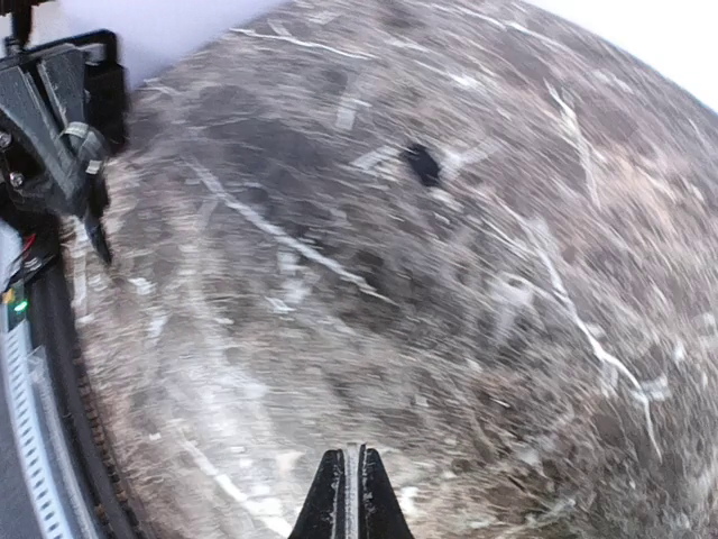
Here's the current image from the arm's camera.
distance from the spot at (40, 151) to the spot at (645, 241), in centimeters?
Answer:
37.1 centimeters
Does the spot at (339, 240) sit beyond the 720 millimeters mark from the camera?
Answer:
no
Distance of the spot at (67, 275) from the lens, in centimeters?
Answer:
33.8 centimeters
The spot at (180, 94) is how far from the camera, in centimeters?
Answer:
45.4 centimeters
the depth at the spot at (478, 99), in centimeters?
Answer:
34.3 centimeters
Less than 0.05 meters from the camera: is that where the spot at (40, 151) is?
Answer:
no
